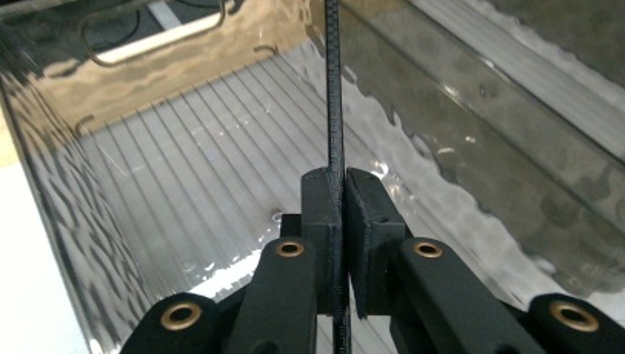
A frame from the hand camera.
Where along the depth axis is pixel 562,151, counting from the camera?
14 centimetres
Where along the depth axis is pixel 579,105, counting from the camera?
25 centimetres
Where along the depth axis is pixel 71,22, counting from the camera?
17 centimetres
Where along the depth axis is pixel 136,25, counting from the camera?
19 centimetres
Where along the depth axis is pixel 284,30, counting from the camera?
23 centimetres
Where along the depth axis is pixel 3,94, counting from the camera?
13 centimetres
